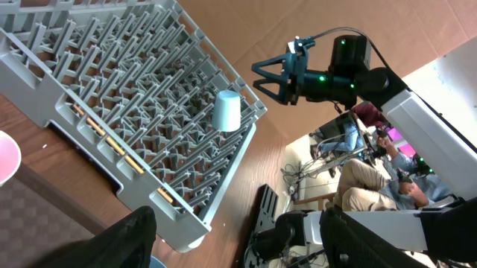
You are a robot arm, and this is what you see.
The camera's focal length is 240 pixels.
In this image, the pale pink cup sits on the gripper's left.
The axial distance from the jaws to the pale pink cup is 15.4 centimetres.
